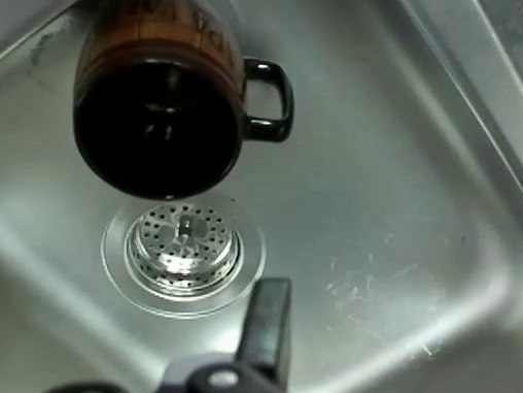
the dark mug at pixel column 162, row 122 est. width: 0.10 m.
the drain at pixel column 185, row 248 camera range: 0.58 m.
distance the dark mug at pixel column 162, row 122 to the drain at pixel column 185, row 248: 0.19 m.
